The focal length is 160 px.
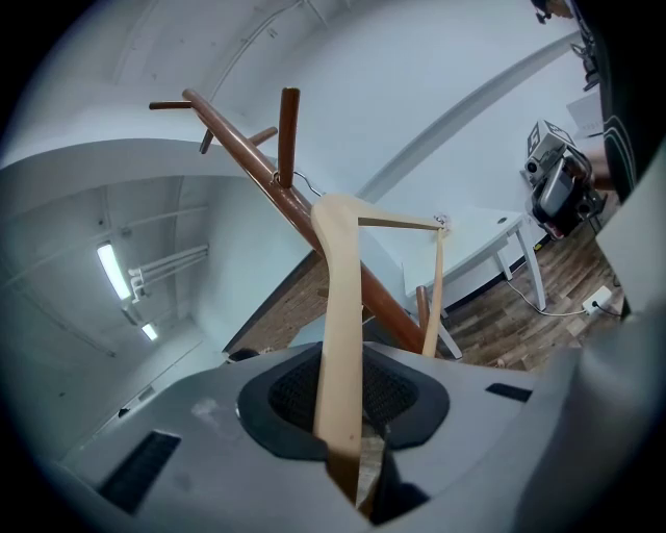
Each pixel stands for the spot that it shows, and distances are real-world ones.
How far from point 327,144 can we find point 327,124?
17.2cm

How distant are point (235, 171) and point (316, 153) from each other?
2.140 feet

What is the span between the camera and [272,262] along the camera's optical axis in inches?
69.65

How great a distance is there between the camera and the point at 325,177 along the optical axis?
1202mm

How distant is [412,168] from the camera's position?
3.348ft

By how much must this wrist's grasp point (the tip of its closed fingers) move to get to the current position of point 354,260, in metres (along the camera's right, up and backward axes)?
(0.006, 0.057, -0.009)

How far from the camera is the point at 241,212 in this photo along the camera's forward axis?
1673 mm

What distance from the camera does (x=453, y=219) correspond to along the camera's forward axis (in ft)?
3.422

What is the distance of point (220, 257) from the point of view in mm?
2115

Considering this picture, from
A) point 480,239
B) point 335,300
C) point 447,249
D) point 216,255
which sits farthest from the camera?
point 216,255

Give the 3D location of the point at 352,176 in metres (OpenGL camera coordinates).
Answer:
(0.130, 0.700, -1.132)

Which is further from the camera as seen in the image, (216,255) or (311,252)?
(216,255)

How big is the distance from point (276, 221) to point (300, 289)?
86.8 cm

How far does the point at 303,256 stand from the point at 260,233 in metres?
0.599

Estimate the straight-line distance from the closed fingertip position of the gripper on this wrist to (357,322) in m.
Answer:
0.021

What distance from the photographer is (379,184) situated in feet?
3.763

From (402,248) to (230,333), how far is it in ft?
12.383

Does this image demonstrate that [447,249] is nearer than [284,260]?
Yes

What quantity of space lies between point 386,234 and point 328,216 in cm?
121.6

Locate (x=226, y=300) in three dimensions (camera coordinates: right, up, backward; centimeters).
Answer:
(-198.2, -63.3, -248.3)

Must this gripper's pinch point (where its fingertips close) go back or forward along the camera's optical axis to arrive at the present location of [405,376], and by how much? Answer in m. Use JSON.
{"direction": "back", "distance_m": 0.051}

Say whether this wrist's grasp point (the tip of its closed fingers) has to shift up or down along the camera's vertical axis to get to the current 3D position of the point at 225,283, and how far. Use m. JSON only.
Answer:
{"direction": "down", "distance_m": 0.251}

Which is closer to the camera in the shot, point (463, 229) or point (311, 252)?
point (463, 229)

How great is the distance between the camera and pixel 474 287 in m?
1.183

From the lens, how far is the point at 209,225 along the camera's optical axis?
6.404 feet

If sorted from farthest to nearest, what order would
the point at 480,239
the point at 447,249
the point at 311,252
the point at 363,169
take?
the point at 311,252
the point at 363,169
the point at 447,249
the point at 480,239

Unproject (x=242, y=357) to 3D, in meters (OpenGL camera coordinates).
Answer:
(-0.553, -0.551, -0.780)
